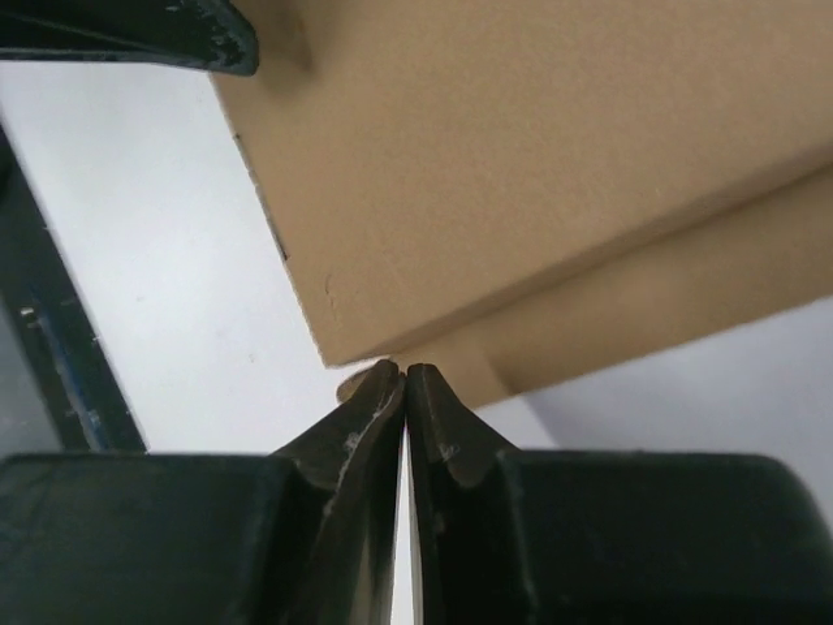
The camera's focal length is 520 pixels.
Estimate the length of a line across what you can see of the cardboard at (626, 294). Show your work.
Real span ≈ 2.8 cm
Edges: (613, 262), (651, 352)
Span in pixels = √((651 − 613)² + (352 − 262)²) = 98 px
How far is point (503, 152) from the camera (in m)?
0.131
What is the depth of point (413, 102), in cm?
14.2
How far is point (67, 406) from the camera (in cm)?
39.1
